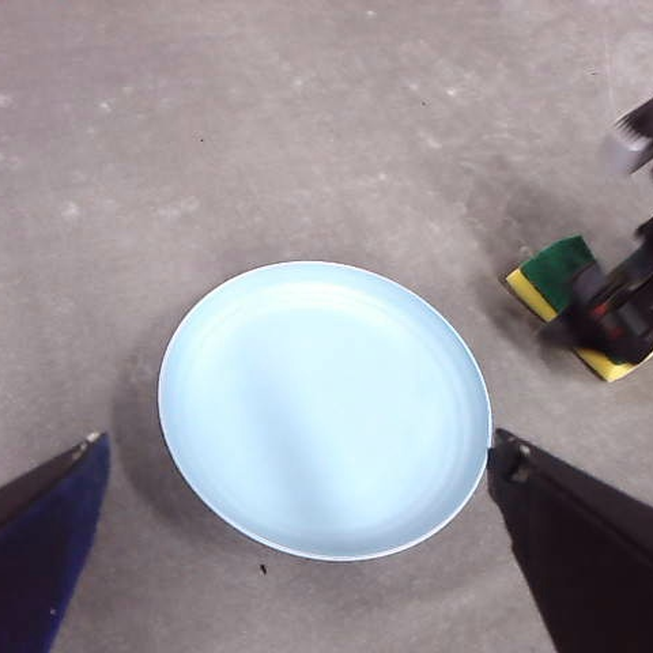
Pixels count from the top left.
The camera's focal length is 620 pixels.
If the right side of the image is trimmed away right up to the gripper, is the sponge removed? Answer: yes
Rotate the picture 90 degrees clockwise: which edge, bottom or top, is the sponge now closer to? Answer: bottom
